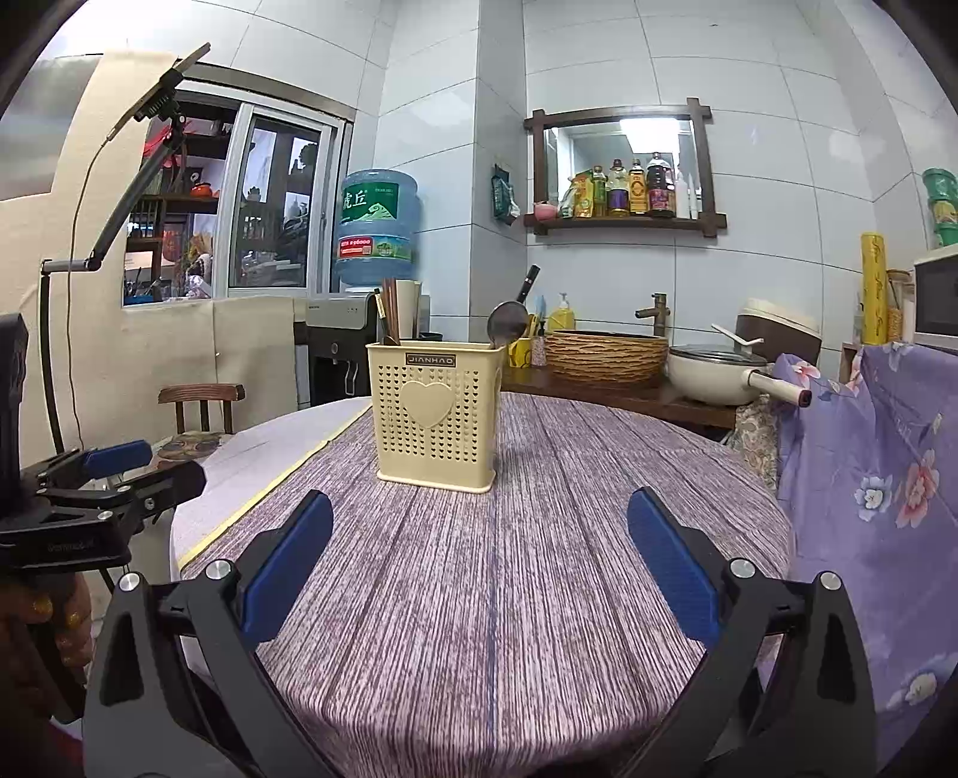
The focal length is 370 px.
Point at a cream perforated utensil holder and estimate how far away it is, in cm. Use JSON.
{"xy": [434, 407], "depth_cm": 37.4}
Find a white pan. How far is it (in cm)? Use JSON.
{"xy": [719, 371], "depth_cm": 71.8}
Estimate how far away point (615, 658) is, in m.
0.164
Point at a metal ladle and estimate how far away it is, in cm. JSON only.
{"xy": [508, 321], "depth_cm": 39.8}
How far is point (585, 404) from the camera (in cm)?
77.6
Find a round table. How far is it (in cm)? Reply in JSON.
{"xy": [479, 599], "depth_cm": 22.6}
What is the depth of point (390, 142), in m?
1.206
